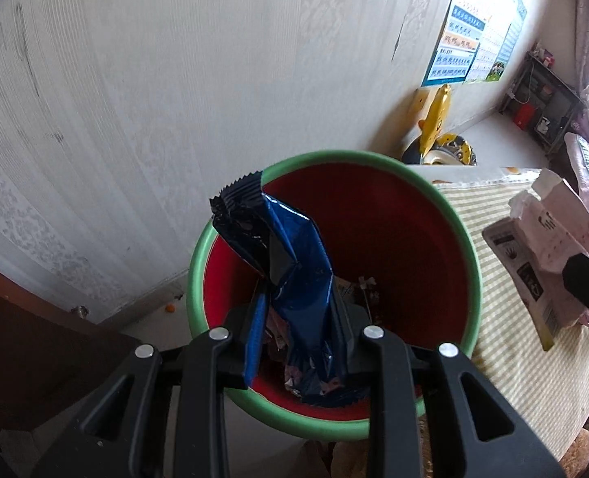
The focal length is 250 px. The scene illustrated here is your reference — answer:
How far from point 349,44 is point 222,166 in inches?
11.87

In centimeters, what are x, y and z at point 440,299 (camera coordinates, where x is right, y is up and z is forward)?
(14.1, -6.1, 21.0)

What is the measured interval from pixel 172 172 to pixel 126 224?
12.3 centimetres

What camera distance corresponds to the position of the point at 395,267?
27.6 cm

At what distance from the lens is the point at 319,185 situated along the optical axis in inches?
10.05

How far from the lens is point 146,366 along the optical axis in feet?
0.197

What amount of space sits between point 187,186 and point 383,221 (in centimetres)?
30.2

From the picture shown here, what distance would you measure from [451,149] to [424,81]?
32.3cm

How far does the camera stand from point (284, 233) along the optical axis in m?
0.099

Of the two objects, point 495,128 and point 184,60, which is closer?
point 184,60

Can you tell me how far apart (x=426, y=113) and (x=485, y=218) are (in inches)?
24.49

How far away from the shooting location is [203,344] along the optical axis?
7.4 cm

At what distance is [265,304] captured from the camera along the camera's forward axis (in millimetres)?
102

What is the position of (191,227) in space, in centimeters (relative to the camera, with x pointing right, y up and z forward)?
(-20.0, 2.1, 45.8)

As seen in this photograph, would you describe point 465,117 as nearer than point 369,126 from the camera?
No

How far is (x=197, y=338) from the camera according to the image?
7.6 cm

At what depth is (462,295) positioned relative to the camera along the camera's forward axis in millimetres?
180

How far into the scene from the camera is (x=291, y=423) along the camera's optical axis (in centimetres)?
11.2

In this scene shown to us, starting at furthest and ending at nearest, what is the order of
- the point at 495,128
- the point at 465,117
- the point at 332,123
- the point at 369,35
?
the point at 495,128 > the point at 465,117 > the point at 332,123 > the point at 369,35

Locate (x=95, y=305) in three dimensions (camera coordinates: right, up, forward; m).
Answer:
(-0.451, -0.162, 0.424)

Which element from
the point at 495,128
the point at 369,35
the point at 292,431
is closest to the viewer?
the point at 292,431

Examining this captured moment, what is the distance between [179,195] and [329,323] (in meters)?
0.365

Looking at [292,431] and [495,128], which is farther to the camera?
[495,128]
